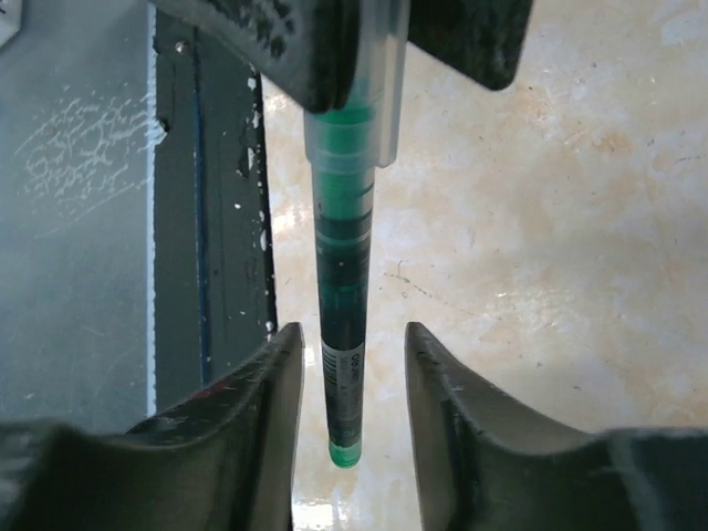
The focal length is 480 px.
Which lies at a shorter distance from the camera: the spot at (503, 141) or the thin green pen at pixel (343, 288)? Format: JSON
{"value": "thin green pen at pixel (343, 288)"}
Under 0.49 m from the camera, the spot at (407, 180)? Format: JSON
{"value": true}
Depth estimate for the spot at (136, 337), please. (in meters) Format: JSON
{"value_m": 0.383}
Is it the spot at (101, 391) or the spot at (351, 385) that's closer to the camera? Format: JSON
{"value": "spot at (351, 385)"}
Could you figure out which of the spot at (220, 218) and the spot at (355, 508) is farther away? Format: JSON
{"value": "spot at (220, 218)"}
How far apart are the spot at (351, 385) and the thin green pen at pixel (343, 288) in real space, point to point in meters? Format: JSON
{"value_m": 0.031}
